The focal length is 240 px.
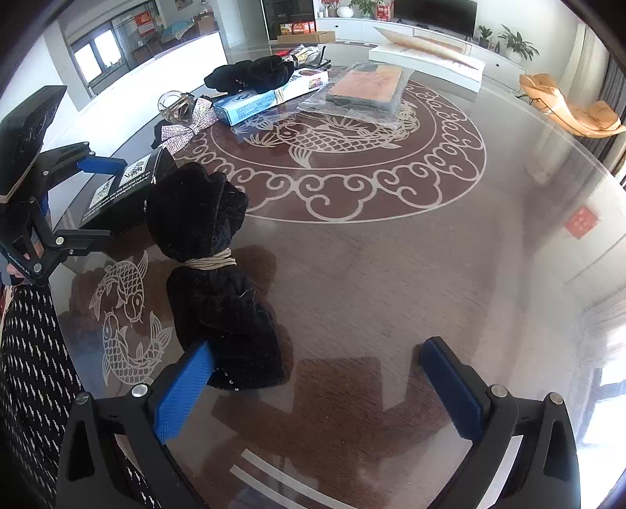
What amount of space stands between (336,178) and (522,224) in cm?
15.5

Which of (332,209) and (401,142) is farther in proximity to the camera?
(401,142)

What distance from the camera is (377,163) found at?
0.177 metres

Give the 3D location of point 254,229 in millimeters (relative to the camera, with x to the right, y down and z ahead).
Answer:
(-38, -17, 156)

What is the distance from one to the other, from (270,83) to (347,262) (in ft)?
0.677

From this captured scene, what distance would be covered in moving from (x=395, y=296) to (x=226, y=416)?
0.112 meters

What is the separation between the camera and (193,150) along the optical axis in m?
0.218

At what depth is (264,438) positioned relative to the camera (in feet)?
0.308

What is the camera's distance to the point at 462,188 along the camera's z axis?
0.522 feet

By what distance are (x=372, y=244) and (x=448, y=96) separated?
288 mm

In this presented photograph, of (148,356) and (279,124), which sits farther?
(279,124)

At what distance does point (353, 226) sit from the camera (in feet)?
0.488

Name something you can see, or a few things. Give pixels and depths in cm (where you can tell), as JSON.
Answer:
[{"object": "white flat box", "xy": [427, 57]}, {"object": "black velvet bow", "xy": [213, 274], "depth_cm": 10.6}]

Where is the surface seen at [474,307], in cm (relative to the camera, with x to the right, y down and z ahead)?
(9.4, 2.9, 11.5)

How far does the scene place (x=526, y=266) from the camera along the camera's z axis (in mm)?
122

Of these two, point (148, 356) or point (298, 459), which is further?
point (148, 356)

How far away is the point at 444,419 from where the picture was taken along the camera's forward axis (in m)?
0.088

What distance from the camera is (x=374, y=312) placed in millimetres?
122
